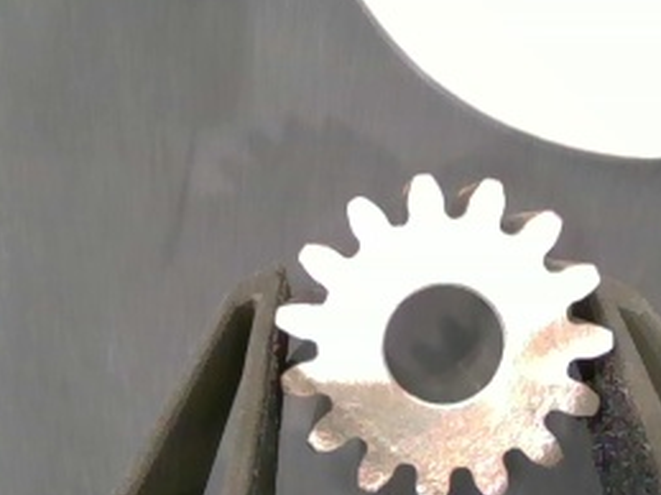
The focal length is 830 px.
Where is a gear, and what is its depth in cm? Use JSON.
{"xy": [419, 256], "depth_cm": 10.1}
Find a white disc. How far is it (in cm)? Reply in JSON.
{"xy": [652, 29], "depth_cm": 16.4}
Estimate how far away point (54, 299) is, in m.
0.169
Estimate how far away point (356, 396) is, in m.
0.103
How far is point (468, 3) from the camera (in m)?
0.162
